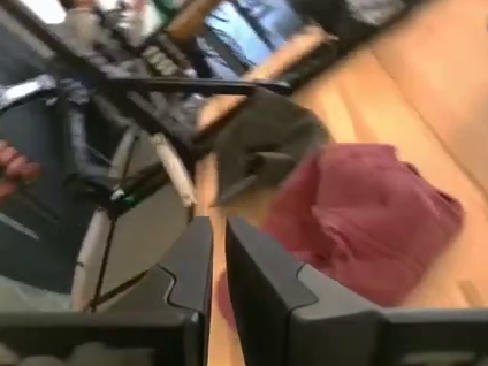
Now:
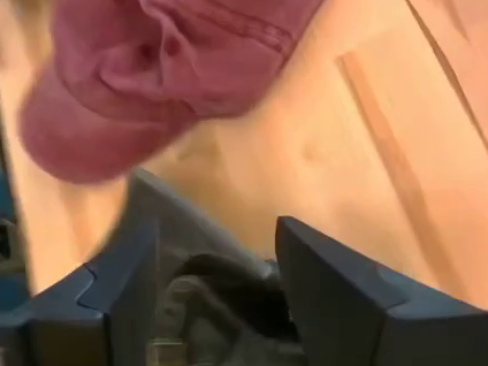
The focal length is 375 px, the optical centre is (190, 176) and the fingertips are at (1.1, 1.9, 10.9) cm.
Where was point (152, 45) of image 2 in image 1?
[325, 255]
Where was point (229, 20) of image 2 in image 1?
[381, 247]
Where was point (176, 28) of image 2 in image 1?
[347, 247]
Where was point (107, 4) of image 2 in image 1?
[295, 227]
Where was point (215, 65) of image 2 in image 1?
[370, 271]
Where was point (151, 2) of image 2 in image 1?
[331, 230]
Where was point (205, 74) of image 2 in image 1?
[363, 276]
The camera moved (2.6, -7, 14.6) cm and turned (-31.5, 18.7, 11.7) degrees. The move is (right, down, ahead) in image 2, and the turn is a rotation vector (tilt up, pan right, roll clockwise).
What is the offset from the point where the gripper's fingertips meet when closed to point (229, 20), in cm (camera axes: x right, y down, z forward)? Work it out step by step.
Match in image 1: (381, 247)
Lens distortion: small, but the parallax is too slight for a reliable depth
Depth by eye ~ 20.1 cm
Right of the camera = (x - centre x) * depth / focal length = (229 - 190) * 20.1 / 375 = 2.1 cm
Down from the camera = (y - centre y) * depth / focal length = (20 - 176) * 20.1 / 375 = -8.4 cm
From the fingertips = (right, down, depth) - fingertips = (2.1, -8.4, 20.1) - (1.1, 1.9, 10.9) = (1.0, -10.3, 9.2) cm
Between the fingers? no
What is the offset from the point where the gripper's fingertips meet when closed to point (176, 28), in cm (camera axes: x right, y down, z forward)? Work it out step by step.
Match in image 1: (347, 247)
Lens distortion: small
Corrected for the turn = (347, 247) rotated by (31.5, -18.7, -11.7) degrees = (209, 15)
Shift in x = 209 - 176 = 33 px
Pixels from centre = 209 - 190 = 19 px
Depth = (focal length * move right - pixels from centre * move ahead) / shift = (375 * 2.6 - 19 * 14.6) / 33 = (975 - 277.4) / 33 = 697.6 / 33 = 21.1 cm
Right of the camera = (x - centre x) * depth / focal length = (176 - 190) * 21.1 / 375 = -0.8 cm
Down from the camera = (y - centre y) * depth / focal length = (28 - 176) * 21.1 / 375 = -8.3 cm
From the fingertips = (right, down, depth) - fingertips = (-0.8, -8.3, 21.1) - (1.1, 1.9, 10.9) = (-1.9, -10.2, 10.2) cm
Between the fingers? no
